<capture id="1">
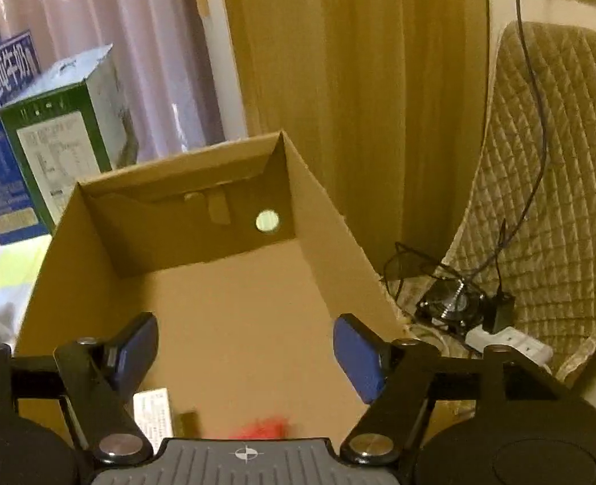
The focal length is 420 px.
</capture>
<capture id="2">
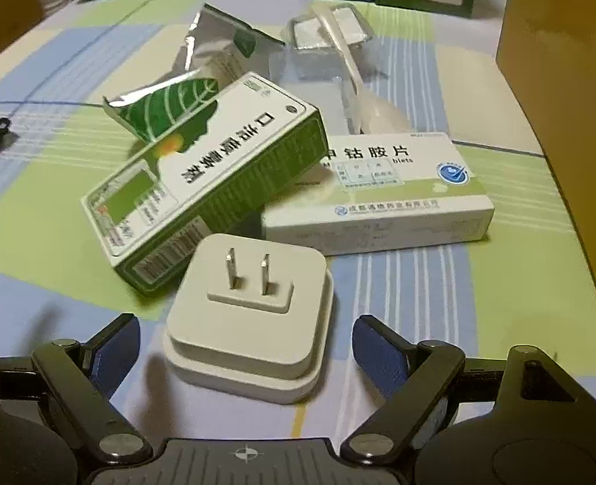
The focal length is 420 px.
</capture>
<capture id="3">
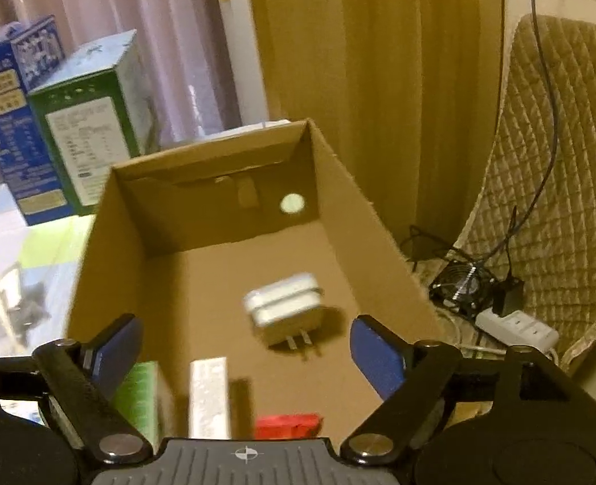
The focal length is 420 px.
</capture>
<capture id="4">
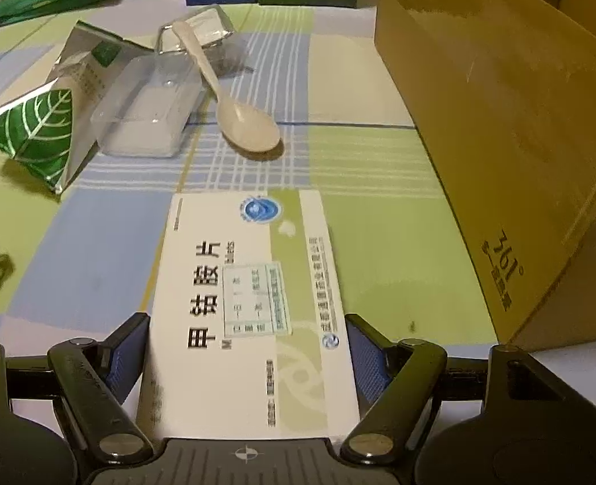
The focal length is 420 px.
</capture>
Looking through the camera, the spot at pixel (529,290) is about fifteen centimetres away.
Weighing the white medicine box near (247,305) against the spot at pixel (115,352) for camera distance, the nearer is the spot at pixel (115,352).
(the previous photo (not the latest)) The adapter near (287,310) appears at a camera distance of thirty-four centimetres.
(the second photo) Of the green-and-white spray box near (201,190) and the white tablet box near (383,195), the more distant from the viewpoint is the white tablet box.
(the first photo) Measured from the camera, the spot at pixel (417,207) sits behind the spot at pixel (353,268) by sixty-four centimetres.
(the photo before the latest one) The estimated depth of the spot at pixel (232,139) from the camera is forty-one centimetres.
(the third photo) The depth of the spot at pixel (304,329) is thirty-six centimetres.
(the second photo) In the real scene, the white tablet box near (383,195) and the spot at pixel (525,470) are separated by seventeen centimetres, point to point.
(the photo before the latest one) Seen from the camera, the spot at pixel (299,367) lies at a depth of thirty-five centimetres.
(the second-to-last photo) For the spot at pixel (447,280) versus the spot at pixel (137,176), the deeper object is the spot at pixel (447,280).
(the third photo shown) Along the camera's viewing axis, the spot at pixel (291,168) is forty-five centimetres out.
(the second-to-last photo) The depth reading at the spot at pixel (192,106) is one hundred forty-five centimetres.
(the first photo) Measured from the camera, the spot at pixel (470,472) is five centimetres away.
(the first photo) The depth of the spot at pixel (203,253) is forty-five centimetres.
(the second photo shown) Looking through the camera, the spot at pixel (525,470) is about five centimetres away.
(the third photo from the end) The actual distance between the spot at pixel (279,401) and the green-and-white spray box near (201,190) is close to nine centimetres.
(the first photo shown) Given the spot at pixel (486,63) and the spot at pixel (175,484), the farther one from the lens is the spot at pixel (486,63).
